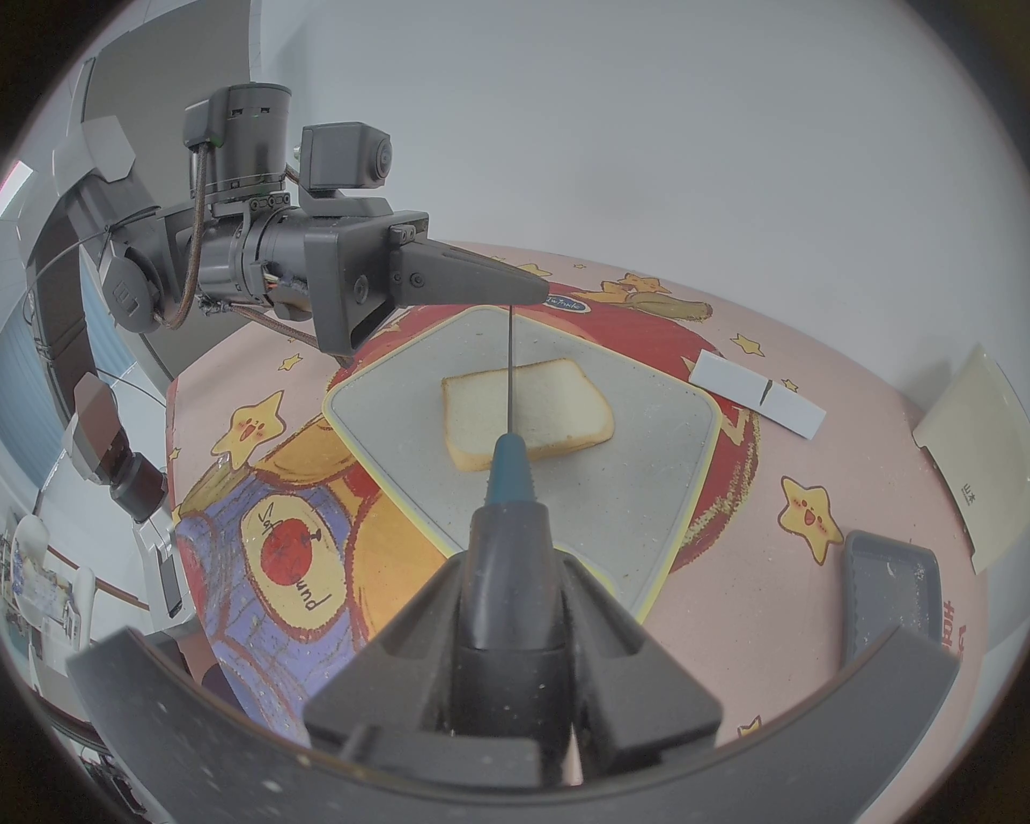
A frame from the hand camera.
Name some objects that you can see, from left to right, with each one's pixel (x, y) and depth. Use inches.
white bread slice: [558, 410], 6.7 in
gray cutting board: [624, 505], 5.4 in

